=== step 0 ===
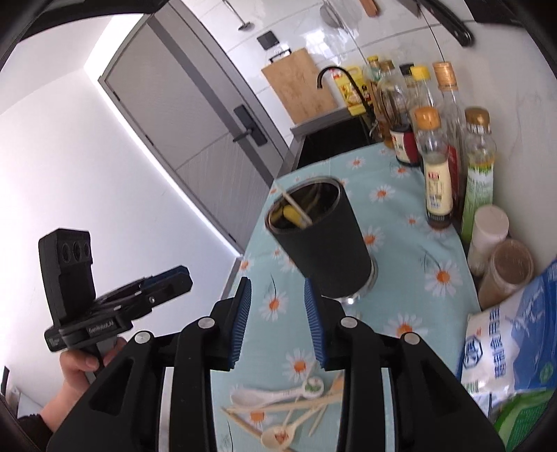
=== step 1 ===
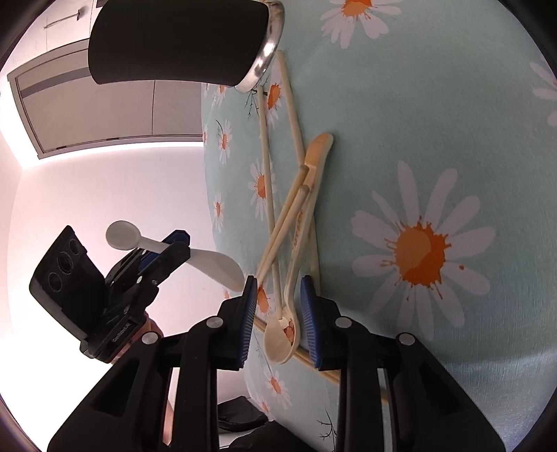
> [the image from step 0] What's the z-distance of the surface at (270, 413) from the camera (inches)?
Around 7.8 inches.
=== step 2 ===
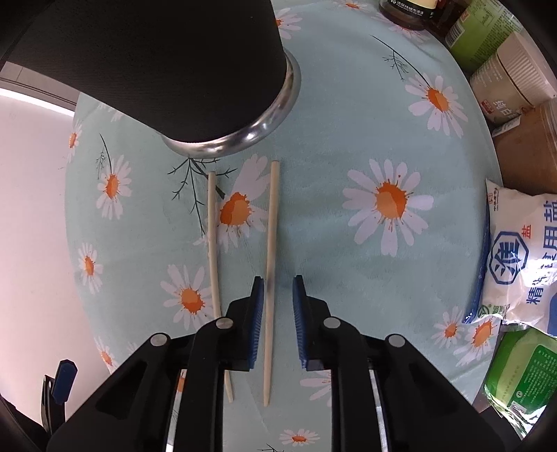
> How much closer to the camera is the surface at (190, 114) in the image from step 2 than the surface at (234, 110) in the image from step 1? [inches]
5.3 inches.
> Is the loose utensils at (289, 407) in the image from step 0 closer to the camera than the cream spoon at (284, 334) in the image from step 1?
No.
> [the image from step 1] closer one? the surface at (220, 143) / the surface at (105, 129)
The surface at (220, 143).
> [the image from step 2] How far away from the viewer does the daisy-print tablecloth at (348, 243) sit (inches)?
Around 5.0 inches.
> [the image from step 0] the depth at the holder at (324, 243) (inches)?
Around 9.0 inches.
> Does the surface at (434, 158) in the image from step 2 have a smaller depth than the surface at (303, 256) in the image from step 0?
Yes.
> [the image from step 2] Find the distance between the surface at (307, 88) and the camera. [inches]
Around 5.0 inches.
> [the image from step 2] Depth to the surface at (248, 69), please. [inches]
Around 3.2 inches.
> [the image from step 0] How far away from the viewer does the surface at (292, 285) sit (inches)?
Around 13.6 inches.
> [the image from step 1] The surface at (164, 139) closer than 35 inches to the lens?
No.
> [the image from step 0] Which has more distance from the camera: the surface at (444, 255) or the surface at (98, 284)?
The surface at (98, 284).
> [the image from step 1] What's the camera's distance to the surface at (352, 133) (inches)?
Around 3.5 inches.
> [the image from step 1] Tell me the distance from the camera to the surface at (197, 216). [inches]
Around 58.3 inches.
